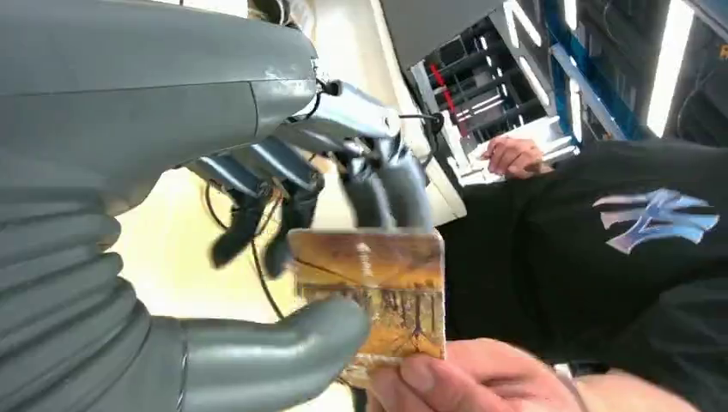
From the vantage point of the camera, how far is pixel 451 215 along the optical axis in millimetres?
643

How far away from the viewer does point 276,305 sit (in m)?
0.510

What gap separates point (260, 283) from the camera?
0.497 m
